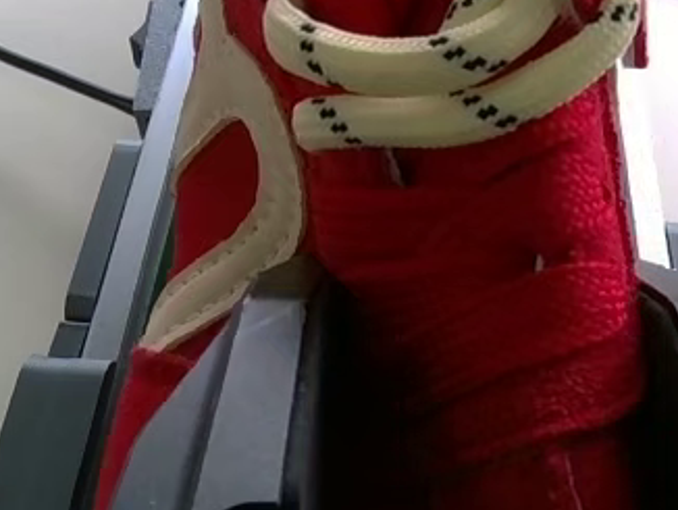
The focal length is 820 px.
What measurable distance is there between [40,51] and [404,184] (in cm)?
20.8

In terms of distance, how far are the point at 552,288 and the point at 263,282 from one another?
0.029 metres

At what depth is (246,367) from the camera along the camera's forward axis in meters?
0.070

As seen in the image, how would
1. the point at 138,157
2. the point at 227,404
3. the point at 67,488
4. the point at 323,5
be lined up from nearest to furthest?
the point at 227,404, the point at 323,5, the point at 67,488, the point at 138,157

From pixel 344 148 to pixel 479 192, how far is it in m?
0.015

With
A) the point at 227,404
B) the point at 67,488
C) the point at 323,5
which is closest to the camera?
the point at 227,404

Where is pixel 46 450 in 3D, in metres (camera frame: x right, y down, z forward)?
(-0.041, 0.028, 0.120)

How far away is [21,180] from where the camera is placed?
23.1cm

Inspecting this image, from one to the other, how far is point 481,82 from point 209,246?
0.152ft

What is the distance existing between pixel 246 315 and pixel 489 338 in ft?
0.074

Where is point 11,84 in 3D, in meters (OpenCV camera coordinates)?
(-0.097, -0.051, 0.249)

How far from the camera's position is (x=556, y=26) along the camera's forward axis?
75mm

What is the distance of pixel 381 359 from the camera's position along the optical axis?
8.1 cm

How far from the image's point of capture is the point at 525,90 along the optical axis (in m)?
0.073

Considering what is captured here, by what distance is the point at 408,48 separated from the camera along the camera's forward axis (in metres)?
0.075

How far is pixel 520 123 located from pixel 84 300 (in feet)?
0.293

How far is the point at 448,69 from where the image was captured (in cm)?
7.4

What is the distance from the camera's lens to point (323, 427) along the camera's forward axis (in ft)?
0.237

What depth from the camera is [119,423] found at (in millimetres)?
111

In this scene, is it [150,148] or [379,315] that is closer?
[379,315]

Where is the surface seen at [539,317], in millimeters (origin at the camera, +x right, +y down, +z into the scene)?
(18, 6, 72)

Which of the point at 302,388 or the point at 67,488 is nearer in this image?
the point at 302,388
